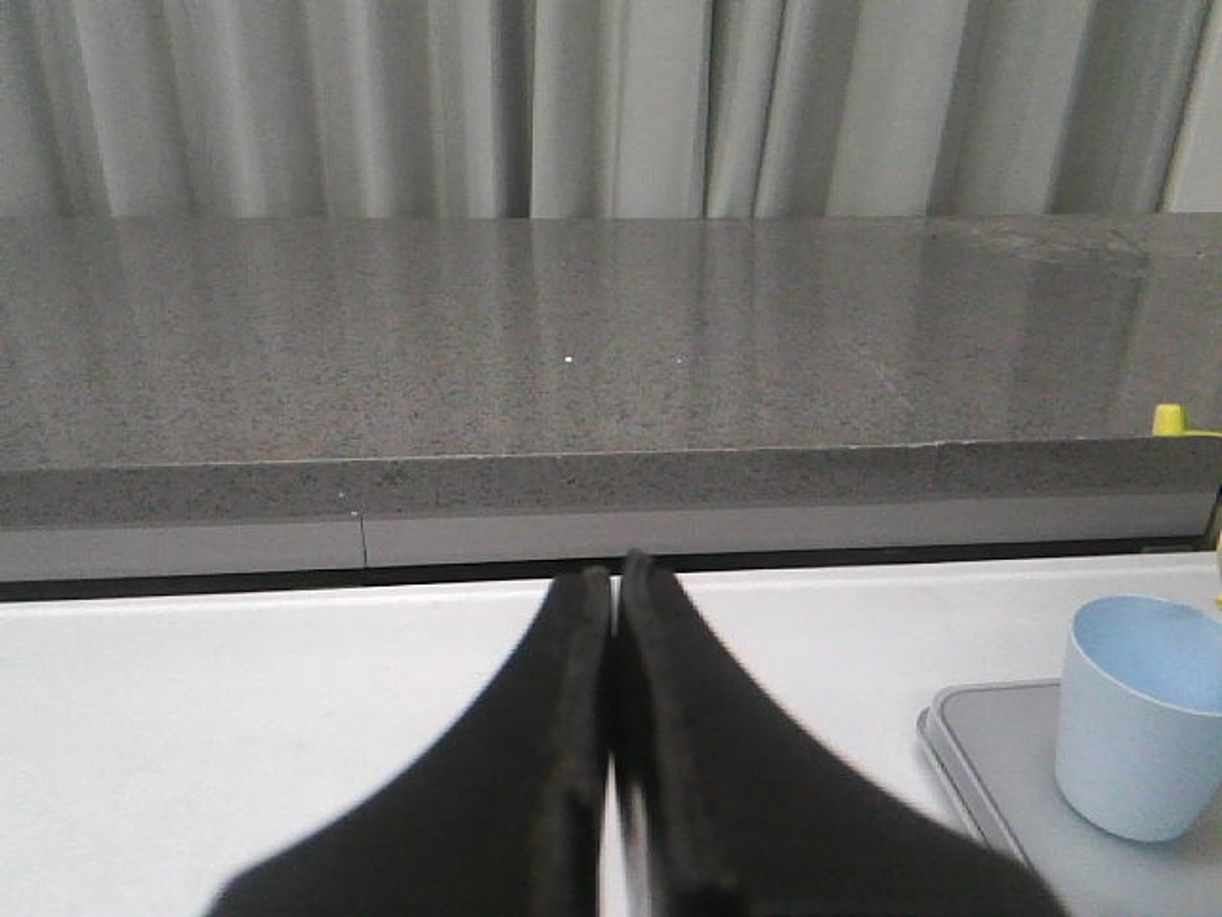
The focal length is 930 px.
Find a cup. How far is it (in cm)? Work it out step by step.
Location: (1148, 717)
Edges: (1138, 597), (1138, 841)
Size in pixels = 841 - 597 = 244 px
Physical size ≈ 10.1 cm
Distance = focal length × physical size / size in pixels = 930 × 10.1 / 244 = 38.5 cm
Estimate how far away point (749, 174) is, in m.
1.158
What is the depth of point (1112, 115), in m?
1.181
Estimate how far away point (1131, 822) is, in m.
0.393
